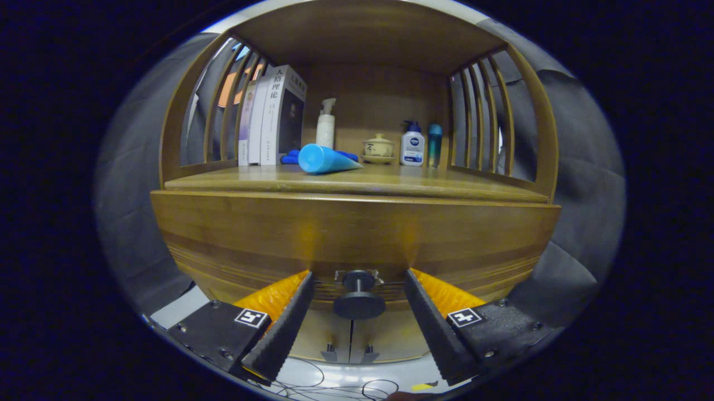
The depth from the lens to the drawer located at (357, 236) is 0.127m.
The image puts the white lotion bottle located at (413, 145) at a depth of 0.416m.
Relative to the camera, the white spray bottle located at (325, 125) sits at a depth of 0.388m.
